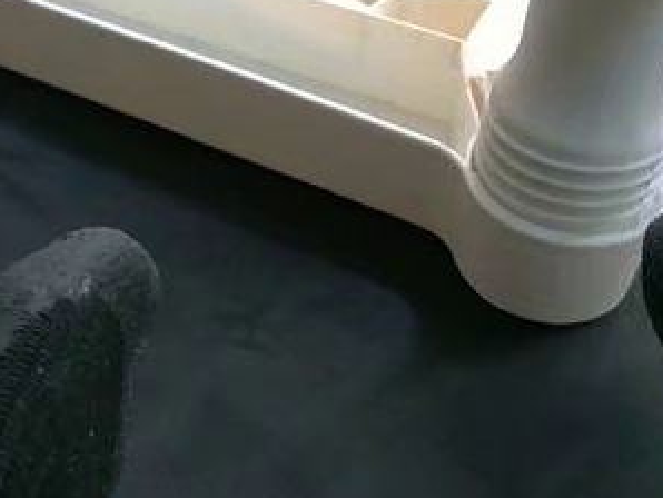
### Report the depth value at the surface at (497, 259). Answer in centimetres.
26.0

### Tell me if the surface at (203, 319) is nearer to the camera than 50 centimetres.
Yes.

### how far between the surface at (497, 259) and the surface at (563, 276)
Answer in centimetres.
1.9

